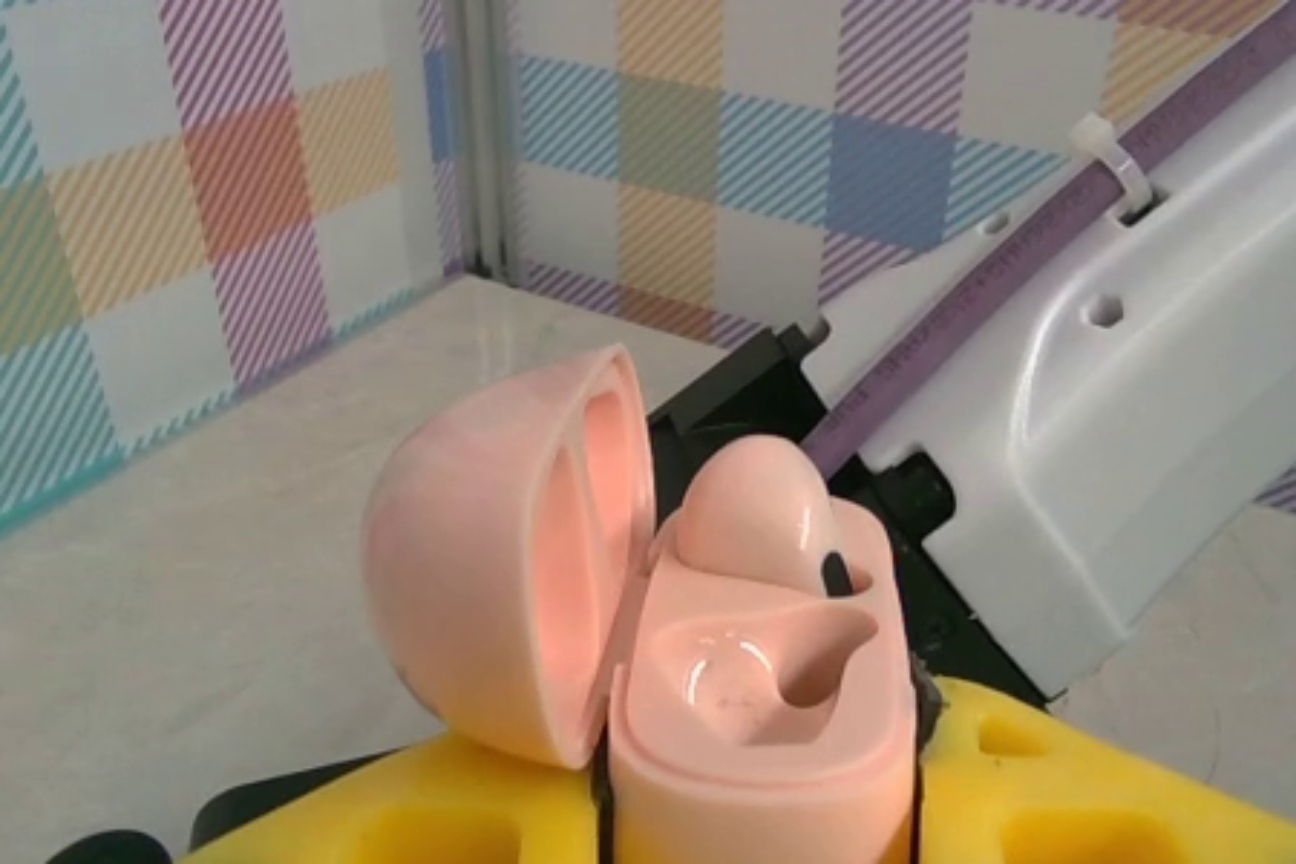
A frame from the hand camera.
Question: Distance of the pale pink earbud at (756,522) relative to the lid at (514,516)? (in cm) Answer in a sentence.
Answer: The direct distance between the lid at (514,516) and the pale pink earbud at (756,522) works out to 2.7 centimeters.

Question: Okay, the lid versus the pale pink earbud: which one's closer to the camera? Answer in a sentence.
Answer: Comparing the lid with the pale pink earbud, the nearer to the camera is the lid.

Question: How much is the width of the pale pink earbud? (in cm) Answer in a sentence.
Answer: To grasp the pale pink earbud, the gripper must open about 1.2 centimeters.

